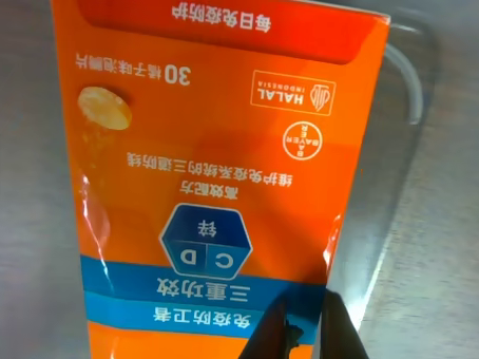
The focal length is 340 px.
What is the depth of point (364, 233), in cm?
13.6
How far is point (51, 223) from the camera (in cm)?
13.3
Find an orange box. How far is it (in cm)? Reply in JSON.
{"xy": [216, 88], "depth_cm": 8.0}
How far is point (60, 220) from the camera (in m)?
0.133
